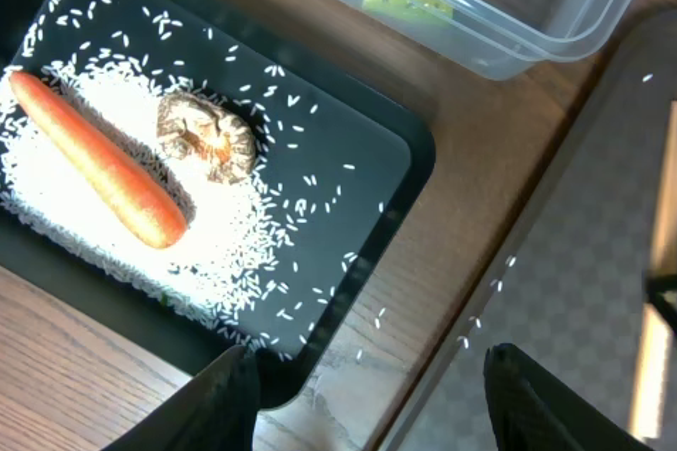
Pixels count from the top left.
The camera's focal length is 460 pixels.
* **camera-to-orange carrot at pixel <136, 199> distance:** 10.3 inches.
* **the orange carrot at pixel <136, 199> lateral offset from the fingertips:** Left by 5.2 inches.
